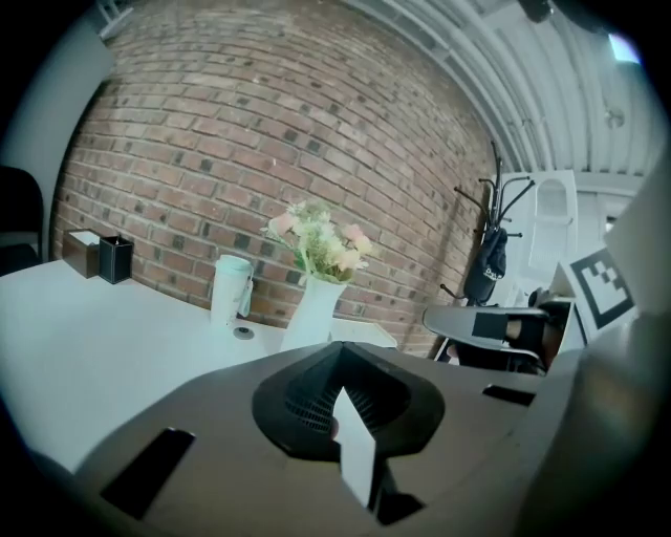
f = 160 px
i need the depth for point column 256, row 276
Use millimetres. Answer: Around 446 mm.
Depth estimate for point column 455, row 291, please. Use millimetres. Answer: Around 838 mm.
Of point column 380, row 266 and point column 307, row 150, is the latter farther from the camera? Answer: No.
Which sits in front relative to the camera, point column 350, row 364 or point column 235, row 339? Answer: Point column 350, row 364.
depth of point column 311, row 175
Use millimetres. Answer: Around 439 mm.
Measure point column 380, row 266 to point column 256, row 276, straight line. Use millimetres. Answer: Around 434 mm.
